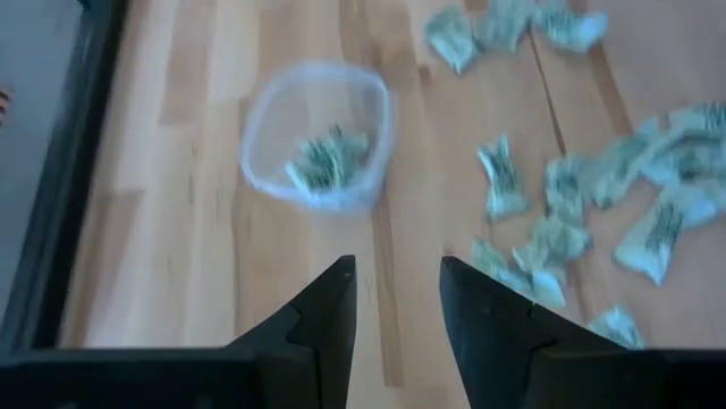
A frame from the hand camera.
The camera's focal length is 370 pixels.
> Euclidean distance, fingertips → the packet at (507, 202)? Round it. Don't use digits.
fourteen centimetres
